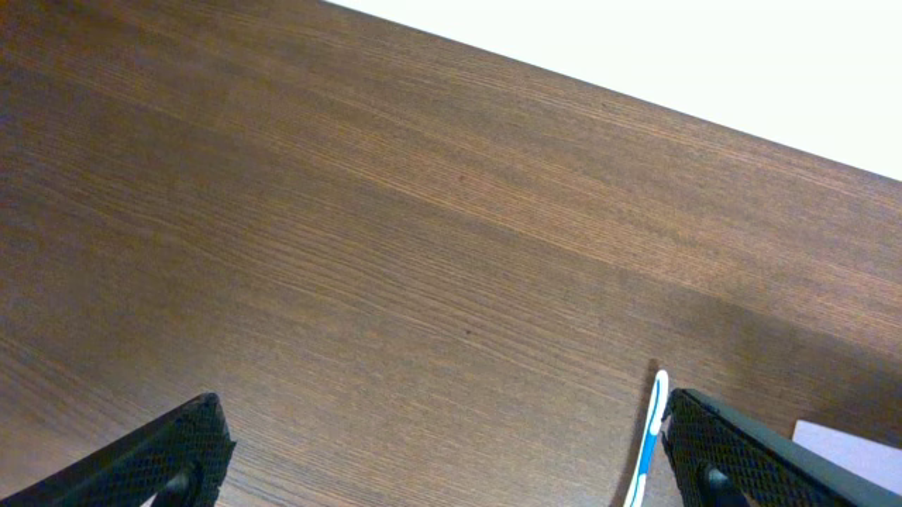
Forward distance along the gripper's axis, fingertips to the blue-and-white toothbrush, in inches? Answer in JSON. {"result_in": 8.2}
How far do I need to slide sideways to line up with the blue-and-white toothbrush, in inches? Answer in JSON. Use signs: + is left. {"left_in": -6.5}
